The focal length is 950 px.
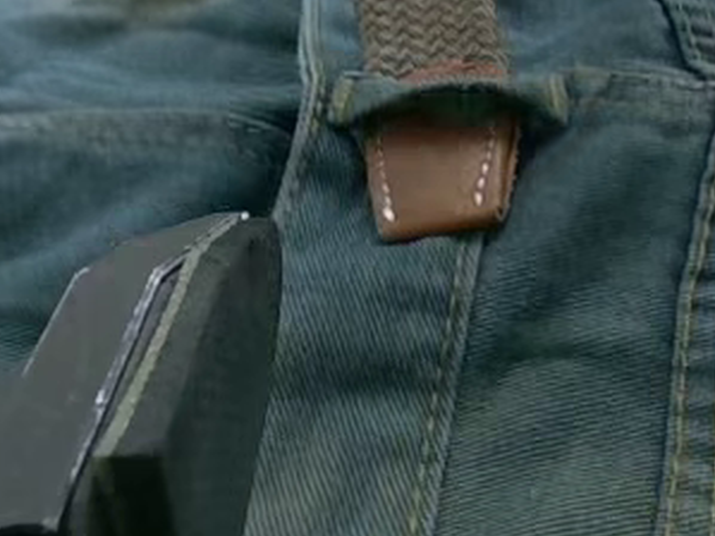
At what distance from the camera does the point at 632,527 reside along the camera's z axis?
0.523 feet

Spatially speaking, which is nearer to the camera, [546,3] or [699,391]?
[699,391]

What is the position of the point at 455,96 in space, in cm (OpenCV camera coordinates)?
(2.1, -3.8, 20.5)

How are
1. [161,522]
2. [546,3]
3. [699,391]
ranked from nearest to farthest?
[161,522] < [699,391] < [546,3]

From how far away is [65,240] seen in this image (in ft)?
0.709

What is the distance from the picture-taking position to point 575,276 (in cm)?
19.1

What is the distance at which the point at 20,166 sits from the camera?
229 millimetres

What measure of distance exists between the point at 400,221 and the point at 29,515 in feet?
0.480

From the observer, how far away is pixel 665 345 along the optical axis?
0.590 feet

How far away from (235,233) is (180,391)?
0.072ft

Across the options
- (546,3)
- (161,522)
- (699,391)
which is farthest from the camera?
(546,3)

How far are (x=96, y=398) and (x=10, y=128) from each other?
19.3cm

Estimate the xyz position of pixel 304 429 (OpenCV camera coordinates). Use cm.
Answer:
(-1.0, 3.0, 17.9)

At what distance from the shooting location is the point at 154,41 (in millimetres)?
272

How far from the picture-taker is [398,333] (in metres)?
0.185

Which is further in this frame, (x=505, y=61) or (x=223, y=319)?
(x=505, y=61)

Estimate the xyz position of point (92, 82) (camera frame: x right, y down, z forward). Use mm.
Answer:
(-71, -50, 259)

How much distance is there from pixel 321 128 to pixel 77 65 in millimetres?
88

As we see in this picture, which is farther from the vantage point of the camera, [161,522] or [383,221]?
[383,221]

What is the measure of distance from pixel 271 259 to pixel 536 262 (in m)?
0.110

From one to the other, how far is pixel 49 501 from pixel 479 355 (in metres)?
0.133

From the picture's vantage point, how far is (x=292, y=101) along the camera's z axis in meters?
0.246

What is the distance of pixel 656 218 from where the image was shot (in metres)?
0.195
